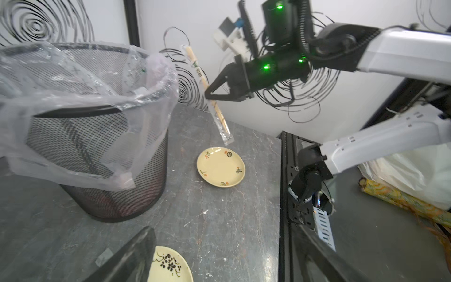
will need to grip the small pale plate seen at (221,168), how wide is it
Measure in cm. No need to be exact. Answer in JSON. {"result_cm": 15}
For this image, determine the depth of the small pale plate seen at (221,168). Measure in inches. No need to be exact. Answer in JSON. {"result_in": 19}
